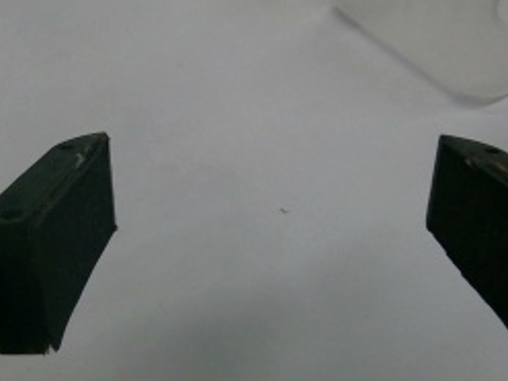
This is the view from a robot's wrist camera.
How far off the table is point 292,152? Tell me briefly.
It's 0.0 centimetres up.

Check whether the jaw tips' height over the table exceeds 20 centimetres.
nope

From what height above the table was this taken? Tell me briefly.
The camera is at 17.0 centimetres.

